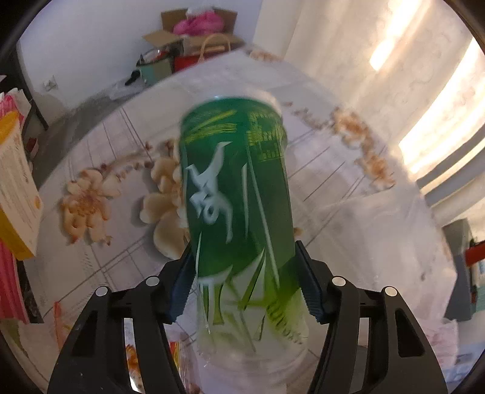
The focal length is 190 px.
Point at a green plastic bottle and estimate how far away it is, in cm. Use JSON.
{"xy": [253, 330], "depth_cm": 7.7}
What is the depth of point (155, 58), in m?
0.740
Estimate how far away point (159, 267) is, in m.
0.139
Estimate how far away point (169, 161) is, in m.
0.181
